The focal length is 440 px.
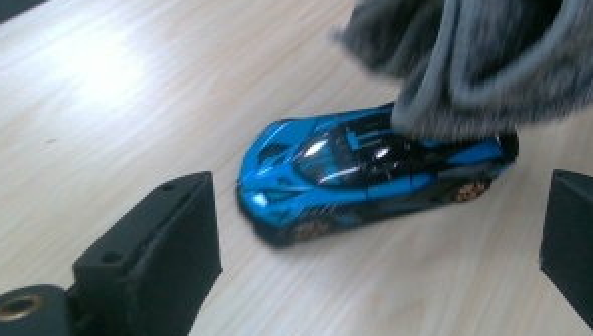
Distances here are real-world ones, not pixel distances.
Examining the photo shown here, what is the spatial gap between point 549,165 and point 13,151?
31.6cm

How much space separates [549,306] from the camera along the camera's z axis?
19.9 centimetres

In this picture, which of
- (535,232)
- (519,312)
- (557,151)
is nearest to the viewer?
(519,312)

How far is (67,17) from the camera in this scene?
1.122 feet

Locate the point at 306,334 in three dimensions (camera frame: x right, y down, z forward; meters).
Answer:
(0.005, 0.076, 0.198)

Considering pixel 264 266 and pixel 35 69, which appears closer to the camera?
pixel 264 266

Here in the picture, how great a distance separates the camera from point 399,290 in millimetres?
208

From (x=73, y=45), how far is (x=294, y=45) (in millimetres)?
156

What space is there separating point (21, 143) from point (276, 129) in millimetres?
153

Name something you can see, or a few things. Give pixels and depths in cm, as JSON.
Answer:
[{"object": "grey fuzzy cloth", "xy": [503, 27], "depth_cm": 14.8}, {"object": "blue toy car", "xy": [368, 172], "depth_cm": 21.6}]

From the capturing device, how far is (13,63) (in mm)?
311

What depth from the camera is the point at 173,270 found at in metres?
0.074

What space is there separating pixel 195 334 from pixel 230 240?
48 millimetres

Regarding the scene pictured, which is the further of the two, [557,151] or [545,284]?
[557,151]

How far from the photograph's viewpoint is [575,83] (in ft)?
0.489

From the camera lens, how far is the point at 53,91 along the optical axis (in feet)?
0.967

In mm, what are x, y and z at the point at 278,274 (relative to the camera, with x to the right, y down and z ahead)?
(-8, 52, 215)

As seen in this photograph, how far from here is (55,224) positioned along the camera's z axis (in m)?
0.236
